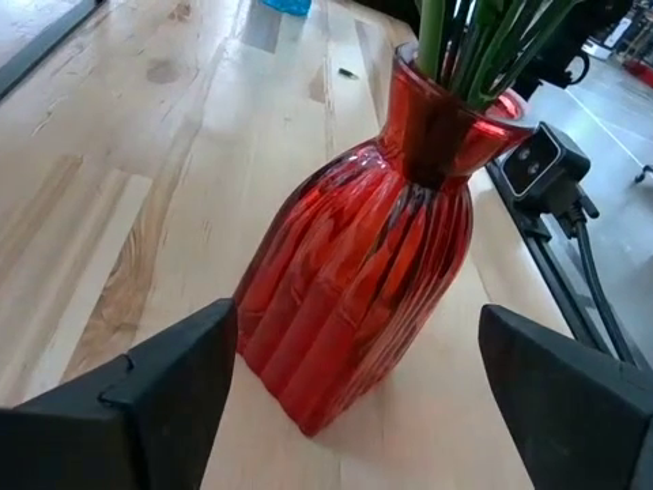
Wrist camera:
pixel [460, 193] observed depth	4 inches
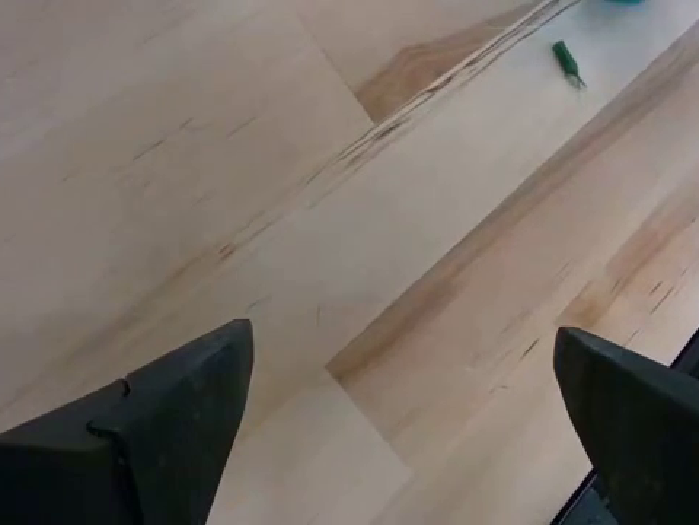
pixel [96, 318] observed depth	4 inches
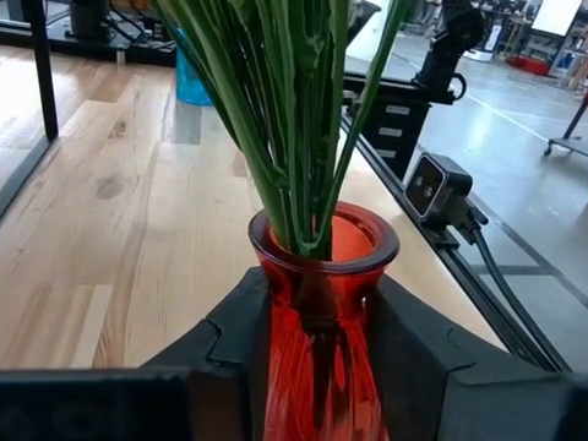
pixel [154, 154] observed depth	14 inches
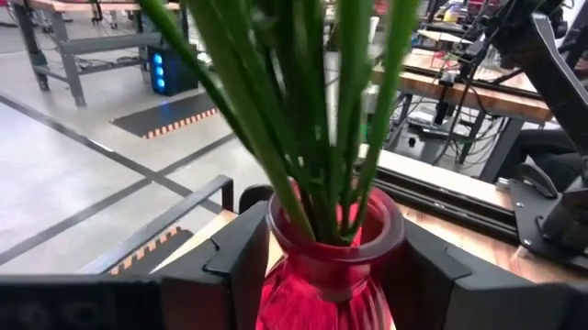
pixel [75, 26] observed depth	119 inches
